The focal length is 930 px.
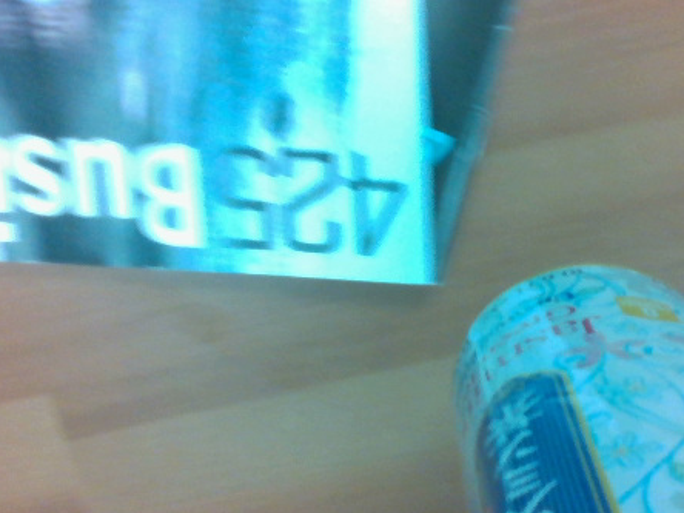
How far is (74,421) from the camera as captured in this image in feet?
0.99

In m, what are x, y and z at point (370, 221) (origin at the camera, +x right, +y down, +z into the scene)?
(0.008, -0.010, 0.269)

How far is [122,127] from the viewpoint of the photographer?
26.9cm

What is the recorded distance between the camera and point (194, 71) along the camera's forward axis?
264mm

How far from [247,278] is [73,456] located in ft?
0.26

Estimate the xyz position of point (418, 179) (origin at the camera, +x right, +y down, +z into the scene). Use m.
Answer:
(0.022, -0.022, 0.266)

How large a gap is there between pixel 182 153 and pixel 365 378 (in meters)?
0.09

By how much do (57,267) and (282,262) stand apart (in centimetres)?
7.2

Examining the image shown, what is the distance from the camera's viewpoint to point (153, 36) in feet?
0.86

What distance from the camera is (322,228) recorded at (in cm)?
27.1

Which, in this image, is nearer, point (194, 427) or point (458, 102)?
point (458, 102)

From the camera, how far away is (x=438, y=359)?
11.53 inches

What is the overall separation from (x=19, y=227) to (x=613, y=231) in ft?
0.58

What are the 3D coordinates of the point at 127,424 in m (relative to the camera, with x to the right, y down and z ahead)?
(-0.067, 0.053, 0.301)

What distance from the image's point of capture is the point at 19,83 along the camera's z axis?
269 mm

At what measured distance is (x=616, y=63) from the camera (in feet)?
0.89

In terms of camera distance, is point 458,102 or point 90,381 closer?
point 458,102

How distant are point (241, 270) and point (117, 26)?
0.249 ft

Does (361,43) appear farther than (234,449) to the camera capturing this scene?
No

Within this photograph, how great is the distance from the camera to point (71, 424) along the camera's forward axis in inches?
11.88
